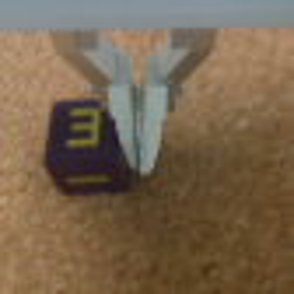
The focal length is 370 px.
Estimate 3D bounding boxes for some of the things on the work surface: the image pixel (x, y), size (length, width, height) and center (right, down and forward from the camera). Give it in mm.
1. purple cube: [82, 152]; [36, 29, 43]; [-28, 2, 174] mm

